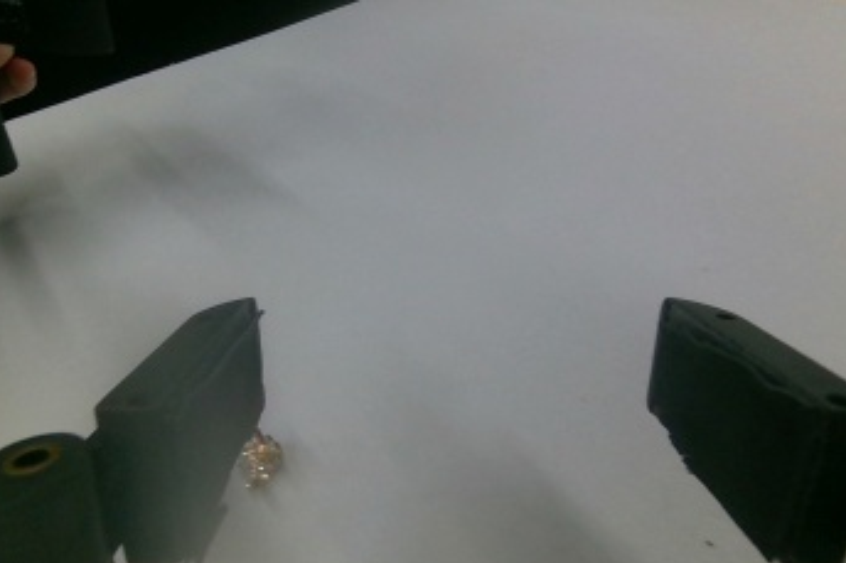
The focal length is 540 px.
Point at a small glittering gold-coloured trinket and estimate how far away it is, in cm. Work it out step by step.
Position in the image: (259, 458)
Edge pixels: (247, 485), (270, 439)
Size in pixels = √((270 - 247)² + (485 - 439)²) = 51 px
Physical size ≈ 1.4 cm
Distance from the camera = focal length · physical size / size in pixels = 540 · 1.4 / 51 = 14.8 cm
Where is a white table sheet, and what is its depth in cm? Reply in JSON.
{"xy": [525, 185], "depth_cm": 23.4}
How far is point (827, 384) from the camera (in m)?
0.07
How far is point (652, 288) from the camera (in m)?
0.18
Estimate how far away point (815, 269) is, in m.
0.18
